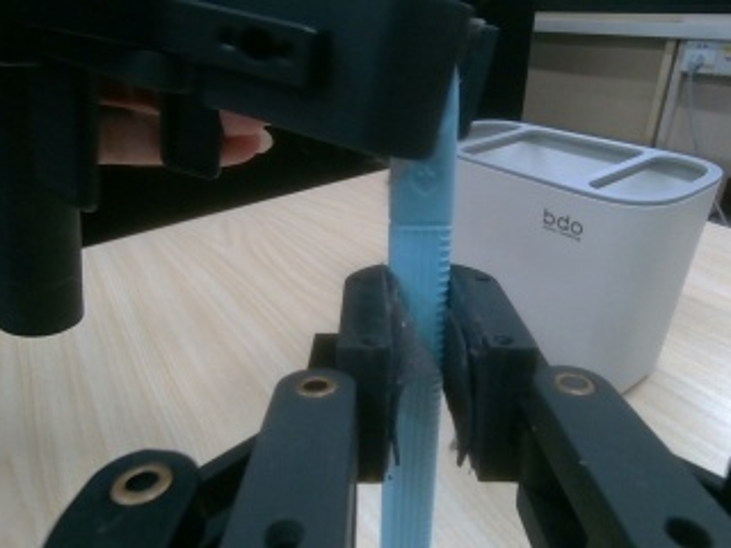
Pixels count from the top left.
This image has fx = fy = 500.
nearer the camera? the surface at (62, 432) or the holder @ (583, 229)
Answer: the holder @ (583, 229)
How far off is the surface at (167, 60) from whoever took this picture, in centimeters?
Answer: 8.0 centimeters
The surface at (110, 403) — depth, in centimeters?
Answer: 27.3 centimeters
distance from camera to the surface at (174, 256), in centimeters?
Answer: 42.4 centimeters
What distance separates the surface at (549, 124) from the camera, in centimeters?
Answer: 180.0 centimeters
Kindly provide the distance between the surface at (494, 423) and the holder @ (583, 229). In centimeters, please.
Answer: 16.2 centimeters
